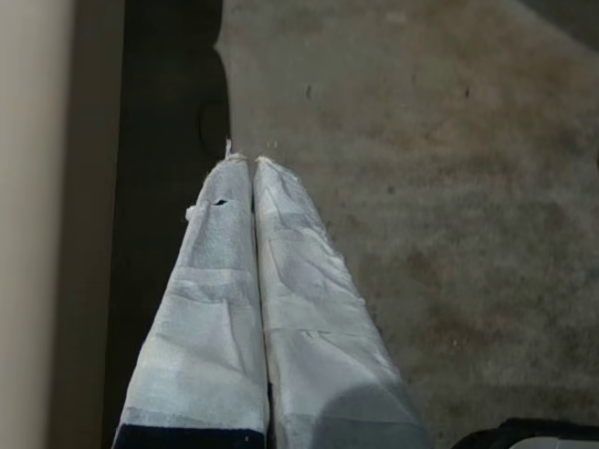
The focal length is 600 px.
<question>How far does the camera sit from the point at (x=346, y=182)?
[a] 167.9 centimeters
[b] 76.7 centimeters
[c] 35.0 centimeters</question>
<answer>[b] 76.7 centimeters</answer>
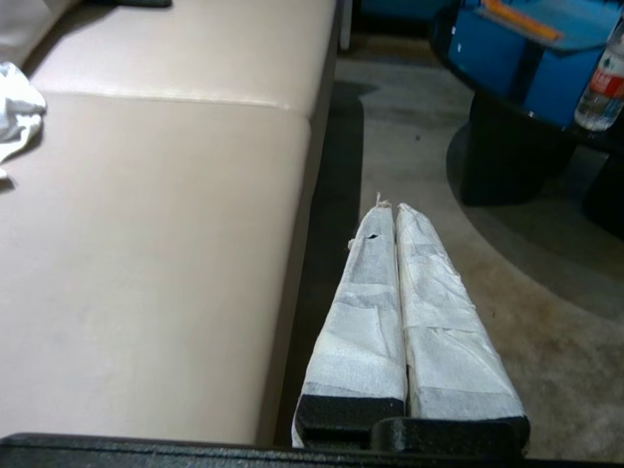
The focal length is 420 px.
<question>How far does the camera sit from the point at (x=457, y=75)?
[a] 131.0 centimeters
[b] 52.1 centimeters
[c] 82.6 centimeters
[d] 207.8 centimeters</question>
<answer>[c] 82.6 centimeters</answer>
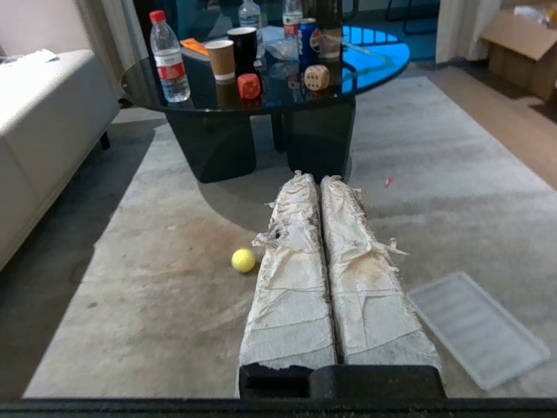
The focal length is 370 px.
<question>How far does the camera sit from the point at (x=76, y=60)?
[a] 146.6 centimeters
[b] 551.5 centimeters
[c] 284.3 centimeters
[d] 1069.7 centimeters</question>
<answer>[a] 146.6 centimeters</answer>
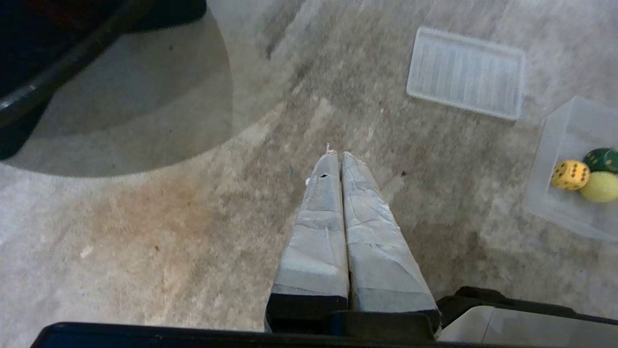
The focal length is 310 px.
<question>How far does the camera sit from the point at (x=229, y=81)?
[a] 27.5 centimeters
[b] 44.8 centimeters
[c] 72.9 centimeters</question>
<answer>[c] 72.9 centimeters</answer>
